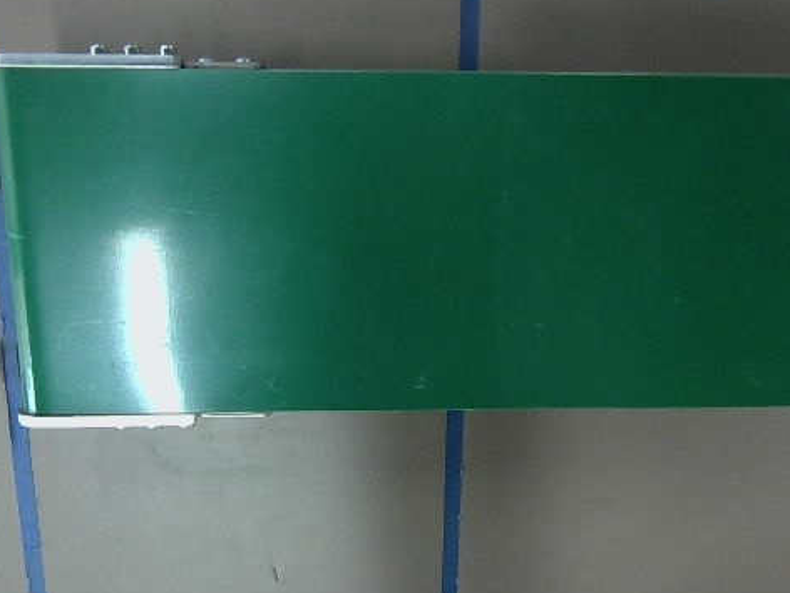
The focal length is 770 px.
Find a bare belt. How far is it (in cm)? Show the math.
Location: (454, 233)
Endpoints: (440, 72), (440, 409)
Apparent span = 409 − 72 = 337 px
Actual span ≈ 14.8 cm
Depth = focal length × actual span ÷ apparent span = 770 × 14.8 ÷ 337 = 33.8 cm
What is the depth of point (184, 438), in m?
0.43
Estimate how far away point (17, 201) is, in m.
0.33
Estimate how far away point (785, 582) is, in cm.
47.1
